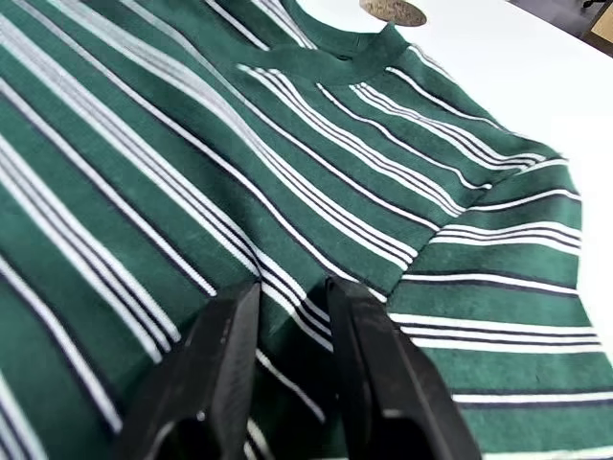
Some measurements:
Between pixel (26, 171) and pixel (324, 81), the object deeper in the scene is pixel (324, 81).
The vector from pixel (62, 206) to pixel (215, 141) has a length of 0.057m.
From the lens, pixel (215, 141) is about 0.118m away.
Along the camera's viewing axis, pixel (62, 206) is 0.095m out.
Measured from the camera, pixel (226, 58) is 0.156m away.
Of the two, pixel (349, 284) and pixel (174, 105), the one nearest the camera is pixel (349, 284).
